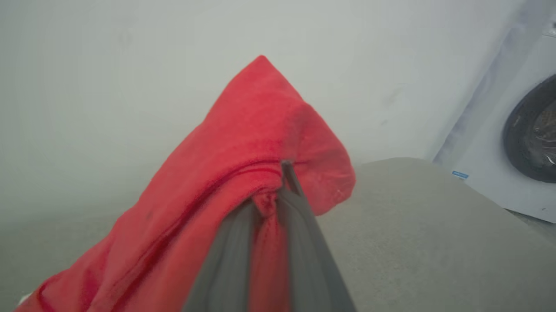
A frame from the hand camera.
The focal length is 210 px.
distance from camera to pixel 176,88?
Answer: 431 millimetres
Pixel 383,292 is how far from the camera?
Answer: 268 millimetres
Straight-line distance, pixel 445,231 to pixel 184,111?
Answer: 568 millimetres
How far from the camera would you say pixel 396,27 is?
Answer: 557 millimetres
